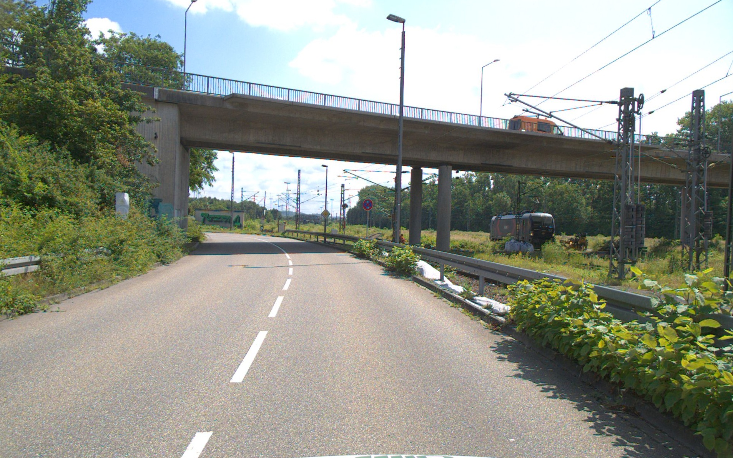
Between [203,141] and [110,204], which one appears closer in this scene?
[110,204]

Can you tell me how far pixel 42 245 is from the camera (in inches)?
530

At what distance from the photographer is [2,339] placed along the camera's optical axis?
8315 millimetres

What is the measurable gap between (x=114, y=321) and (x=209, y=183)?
44.1 metres

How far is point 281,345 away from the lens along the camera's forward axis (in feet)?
25.8

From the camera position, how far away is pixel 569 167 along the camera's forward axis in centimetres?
4997

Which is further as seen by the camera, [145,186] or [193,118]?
[193,118]

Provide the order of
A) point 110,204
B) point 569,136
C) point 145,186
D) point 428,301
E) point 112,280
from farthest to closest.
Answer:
point 569,136 → point 145,186 → point 110,204 → point 112,280 → point 428,301

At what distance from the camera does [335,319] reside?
1004 cm

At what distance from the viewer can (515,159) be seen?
47811 millimetres

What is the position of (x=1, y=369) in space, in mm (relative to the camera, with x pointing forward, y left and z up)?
(6747, 3943, -1448)

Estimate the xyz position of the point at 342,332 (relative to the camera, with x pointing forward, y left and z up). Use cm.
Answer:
(879, 34, -139)

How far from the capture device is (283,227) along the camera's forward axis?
7276 cm

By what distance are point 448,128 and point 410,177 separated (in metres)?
11.8

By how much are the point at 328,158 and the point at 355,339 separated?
1631 inches

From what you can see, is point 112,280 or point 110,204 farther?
point 110,204

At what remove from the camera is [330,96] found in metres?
36.7

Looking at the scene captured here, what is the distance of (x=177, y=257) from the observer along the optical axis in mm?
25944

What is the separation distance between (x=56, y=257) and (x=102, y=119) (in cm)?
1325

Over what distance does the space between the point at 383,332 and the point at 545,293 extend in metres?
2.35

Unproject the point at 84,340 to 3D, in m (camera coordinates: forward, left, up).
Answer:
(8.23, 3.72, -1.40)

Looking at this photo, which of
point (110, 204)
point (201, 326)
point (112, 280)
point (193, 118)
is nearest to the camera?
point (201, 326)

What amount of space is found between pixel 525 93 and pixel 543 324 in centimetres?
1685
